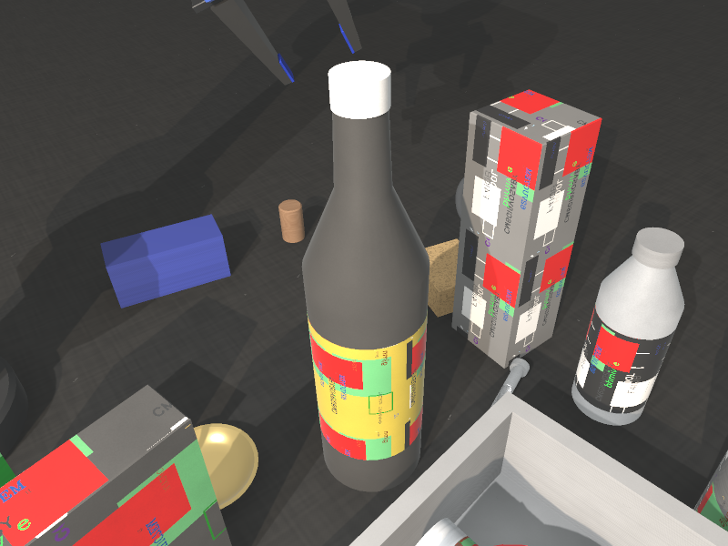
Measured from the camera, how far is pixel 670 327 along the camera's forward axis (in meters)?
0.432

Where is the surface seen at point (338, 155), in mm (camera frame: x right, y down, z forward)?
(-13, -60, 315)

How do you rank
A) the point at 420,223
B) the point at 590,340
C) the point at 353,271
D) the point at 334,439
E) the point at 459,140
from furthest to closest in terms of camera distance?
the point at 459,140 > the point at 420,223 > the point at 590,340 > the point at 334,439 > the point at 353,271

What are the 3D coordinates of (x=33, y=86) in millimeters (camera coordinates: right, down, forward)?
(-576, -324, 1079)

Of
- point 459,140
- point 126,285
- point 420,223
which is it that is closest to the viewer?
point 126,285

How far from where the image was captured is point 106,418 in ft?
1.033

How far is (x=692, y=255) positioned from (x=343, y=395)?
0.463 m

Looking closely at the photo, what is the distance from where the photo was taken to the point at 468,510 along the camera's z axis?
17.35 inches

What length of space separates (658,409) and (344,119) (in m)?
0.375

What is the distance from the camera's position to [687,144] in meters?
0.854

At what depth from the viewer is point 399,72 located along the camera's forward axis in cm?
108.5

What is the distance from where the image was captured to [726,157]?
82.2 centimetres

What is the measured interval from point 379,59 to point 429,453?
2.762 ft

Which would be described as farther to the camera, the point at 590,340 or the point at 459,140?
the point at 459,140

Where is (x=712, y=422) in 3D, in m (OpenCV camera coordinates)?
(0.279, 0.120, 0.496)

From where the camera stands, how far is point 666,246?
1.348 feet

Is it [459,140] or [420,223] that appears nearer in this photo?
[420,223]

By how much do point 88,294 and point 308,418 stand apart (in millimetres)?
289

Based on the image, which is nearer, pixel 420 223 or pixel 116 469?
pixel 116 469

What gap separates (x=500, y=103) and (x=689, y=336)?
292 mm

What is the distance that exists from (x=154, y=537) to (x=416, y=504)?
0.147 metres

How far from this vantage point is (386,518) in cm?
36.1

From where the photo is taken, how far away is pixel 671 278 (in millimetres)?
420
